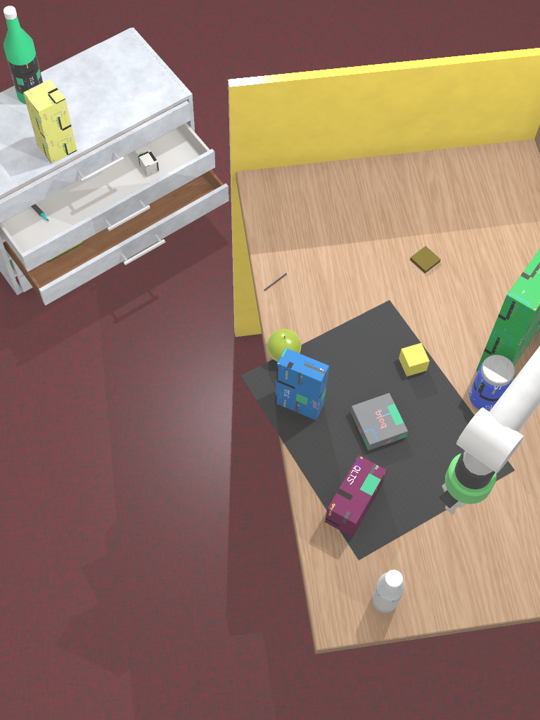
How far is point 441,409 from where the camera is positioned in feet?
7.04

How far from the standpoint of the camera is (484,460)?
57.80 inches

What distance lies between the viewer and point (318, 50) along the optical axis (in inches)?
141.97

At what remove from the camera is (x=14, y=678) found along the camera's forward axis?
8.625 feet

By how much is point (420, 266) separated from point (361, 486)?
1.819ft

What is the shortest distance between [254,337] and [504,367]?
1150mm

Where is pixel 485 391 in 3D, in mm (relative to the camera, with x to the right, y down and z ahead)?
(415, 60, 2072)

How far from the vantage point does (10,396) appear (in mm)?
2986

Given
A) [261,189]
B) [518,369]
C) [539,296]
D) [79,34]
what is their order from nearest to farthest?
[539,296] < [518,369] < [261,189] < [79,34]

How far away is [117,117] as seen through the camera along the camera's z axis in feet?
9.46

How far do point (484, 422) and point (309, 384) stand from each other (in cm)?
58.9

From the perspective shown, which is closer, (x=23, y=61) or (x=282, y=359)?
(x=282, y=359)

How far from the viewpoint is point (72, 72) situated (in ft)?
9.70

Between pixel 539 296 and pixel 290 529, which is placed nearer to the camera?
pixel 539 296

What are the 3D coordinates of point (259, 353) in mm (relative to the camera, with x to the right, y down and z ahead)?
(-29, -19, 3063)

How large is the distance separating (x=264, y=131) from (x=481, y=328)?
0.62m

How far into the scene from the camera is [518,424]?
1.48 metres
